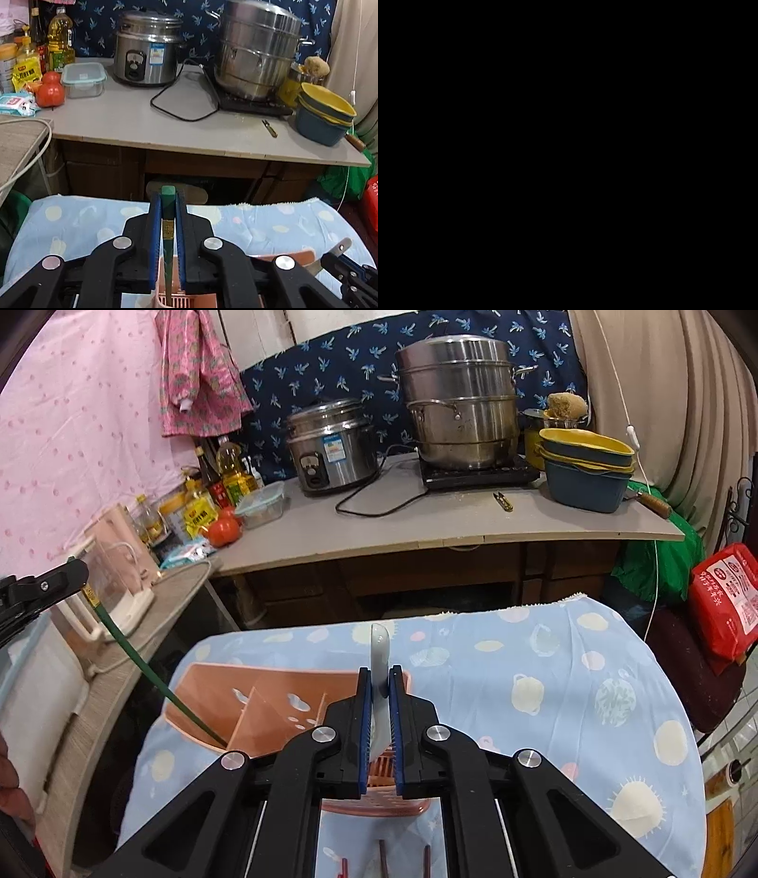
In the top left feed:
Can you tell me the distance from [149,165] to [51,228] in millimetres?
422

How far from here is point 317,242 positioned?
393mm

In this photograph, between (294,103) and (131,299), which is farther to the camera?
(294,103)

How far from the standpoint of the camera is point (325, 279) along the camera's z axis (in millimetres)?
338

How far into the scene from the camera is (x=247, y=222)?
456 millimetres

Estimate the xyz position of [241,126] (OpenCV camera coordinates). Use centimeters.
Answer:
(16.3, -8.4, 70.4)

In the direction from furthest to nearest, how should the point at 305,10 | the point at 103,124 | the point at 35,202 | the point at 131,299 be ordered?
the point at 305,10 → the point at 103,124 → the point at 35,202 → the point at 131,299

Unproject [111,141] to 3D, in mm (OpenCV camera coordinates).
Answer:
(-190, -30, 549)

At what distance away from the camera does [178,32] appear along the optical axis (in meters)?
0.754

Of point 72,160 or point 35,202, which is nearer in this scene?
point 35,202

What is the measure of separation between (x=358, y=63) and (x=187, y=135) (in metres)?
0.939

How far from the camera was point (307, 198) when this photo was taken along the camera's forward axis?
0.968 m

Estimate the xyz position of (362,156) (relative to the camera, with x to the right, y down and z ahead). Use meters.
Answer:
(0.673, 0.026, 0.715)

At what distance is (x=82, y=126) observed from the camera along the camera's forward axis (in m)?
0.567

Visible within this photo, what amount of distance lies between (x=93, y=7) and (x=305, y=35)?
3.256 feet

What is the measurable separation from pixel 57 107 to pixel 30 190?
0.278 m

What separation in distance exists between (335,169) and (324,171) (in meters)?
0.053

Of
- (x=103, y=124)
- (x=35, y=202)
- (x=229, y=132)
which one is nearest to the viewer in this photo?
(x=35, y=202)

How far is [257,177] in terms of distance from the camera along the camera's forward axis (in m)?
0.840

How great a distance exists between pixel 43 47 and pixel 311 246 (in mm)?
1053

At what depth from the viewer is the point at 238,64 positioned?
687mm

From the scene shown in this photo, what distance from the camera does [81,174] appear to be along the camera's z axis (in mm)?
772

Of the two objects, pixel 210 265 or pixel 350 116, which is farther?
pixel 350 116
